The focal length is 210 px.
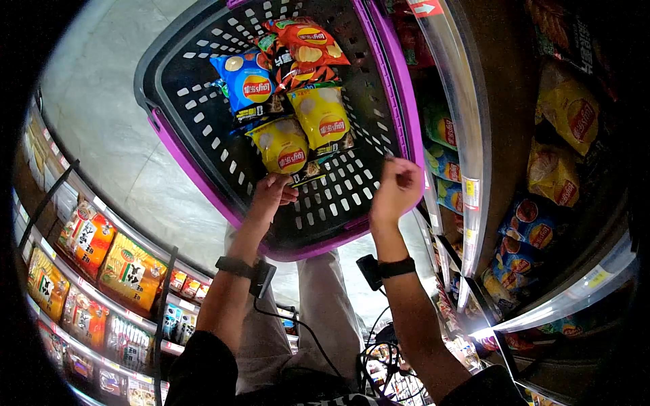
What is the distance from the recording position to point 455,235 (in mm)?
814

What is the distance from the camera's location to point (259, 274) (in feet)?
1.11

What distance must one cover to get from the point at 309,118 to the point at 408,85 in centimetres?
29.8

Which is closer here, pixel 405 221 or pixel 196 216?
pixel 196 216

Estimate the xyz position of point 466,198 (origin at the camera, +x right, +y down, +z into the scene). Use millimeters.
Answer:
(285, -14, 360)

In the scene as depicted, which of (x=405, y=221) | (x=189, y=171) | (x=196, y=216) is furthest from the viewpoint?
(x=405, y=221)

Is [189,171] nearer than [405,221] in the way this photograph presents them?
Yes

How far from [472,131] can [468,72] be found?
0.304ft

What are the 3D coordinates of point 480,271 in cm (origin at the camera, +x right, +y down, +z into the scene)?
(61.2, 26.8, 64.2)

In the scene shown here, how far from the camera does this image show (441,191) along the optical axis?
1.894ft

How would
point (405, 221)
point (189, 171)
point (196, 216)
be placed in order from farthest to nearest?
point (405, 221) > point (196, 216) > point (189, 171)

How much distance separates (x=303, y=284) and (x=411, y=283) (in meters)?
0.34

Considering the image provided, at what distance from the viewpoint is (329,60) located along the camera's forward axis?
0.36 meters

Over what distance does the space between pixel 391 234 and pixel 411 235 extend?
1.28 m

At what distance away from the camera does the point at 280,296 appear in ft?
5.24

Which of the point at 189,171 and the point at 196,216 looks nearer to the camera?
the point at 189,171

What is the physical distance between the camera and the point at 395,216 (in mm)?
332

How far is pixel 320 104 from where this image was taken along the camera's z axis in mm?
524

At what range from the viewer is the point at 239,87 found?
38.0 cm

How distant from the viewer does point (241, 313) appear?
0.32 metres

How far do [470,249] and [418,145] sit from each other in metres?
0.38

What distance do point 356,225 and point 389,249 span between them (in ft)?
0.63

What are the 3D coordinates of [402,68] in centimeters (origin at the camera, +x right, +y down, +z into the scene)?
(12.4, -22.9, 27.5)
